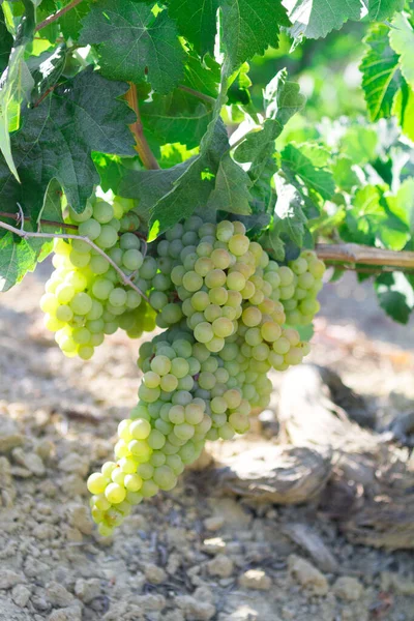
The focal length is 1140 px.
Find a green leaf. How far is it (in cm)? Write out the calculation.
Pixel: (195, 173)
Endpoints: (151, 239), (228, 65)
Apparent size = sqrt((228 - 151)^2 + (239 - 65)^2) = 190 px
Physical size ≈ 13.9 cm
Distance = focal length * physical size / apparent size = 1140 * 13.9 / 190 = 83.4 cm
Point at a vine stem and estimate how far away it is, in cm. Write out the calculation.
Pixel: (140, 131)
Endpoints: (129, 82), (149, 169)
Apparent size = sqrt((149 - 129)^2 + (169 - 82)^2) = 89 px
Physical size ≈ 7.0 cm
Distance = focal length * physical size / apparent size = 1140 * 7.0 / 89 = 89.7 cm
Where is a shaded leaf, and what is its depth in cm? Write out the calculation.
Pixel: (379, 72)
Endpoints: (379, 24), (380, 117)
Apparent size = sqrt((380 - 379)^2 + (117 - 24)^2) = 93 px
Physical size ≈ 8.2 cm
Distance = focal length * physical size / apparent size = 1140 * 8.2 / 93 = 100.5 cm
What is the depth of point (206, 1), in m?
0.800
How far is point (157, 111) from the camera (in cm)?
91.0
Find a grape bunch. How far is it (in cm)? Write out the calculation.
Pixel: (194, 345)
Endpoints: (107, 534), (197, 217)
Apparent size = sqrt((197 - 107)^2 + (534 - 217)^2) = 330 px
Physical size ≈ 24.6 cm
Distance = focal length * physical size / apparent size = 1140 * 24.6 / 330 = 85.0 cm
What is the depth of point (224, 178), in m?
0.819
